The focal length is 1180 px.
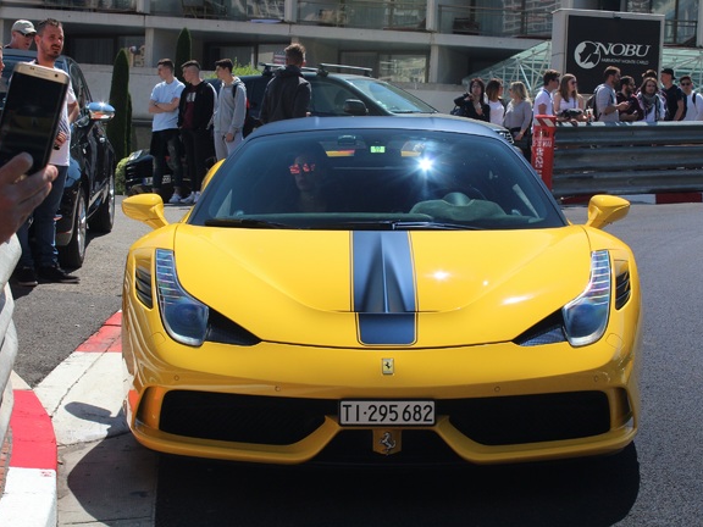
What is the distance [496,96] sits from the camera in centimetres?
1667

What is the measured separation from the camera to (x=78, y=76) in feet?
32.8

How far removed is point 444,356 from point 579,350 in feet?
1.64

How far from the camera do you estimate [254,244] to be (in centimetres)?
478

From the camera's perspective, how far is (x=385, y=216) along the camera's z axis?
207 inches

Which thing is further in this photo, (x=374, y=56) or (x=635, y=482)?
(x=374, y=56)

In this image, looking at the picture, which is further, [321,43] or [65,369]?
[321,43]

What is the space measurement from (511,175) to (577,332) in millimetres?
1560

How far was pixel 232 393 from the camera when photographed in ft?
13.2

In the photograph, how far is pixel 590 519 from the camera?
399 cm

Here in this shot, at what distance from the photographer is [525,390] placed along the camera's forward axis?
4.00m

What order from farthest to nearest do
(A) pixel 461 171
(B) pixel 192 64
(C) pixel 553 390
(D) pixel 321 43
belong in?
(D) pixel 321 43 → (B) pixel 192 64 → (A) pixel 461 171 → (C) pixel 553 390

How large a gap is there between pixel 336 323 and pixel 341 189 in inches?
56.4

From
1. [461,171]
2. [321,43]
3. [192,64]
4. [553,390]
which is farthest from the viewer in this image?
[321,43]

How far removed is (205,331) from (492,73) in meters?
32.5

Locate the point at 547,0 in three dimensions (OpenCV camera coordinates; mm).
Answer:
(7333, -9845, 44066)

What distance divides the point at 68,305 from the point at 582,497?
435 centimetres

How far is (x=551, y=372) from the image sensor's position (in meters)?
4.03

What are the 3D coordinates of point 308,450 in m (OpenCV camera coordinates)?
(-0.15, 0.64, 4.01)

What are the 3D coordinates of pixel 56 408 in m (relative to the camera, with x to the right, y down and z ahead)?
(-1.30, 0.64, 5.23)

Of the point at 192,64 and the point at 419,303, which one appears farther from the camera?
the point at 192,64

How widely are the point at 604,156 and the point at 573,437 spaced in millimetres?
12806

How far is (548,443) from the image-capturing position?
4.10m
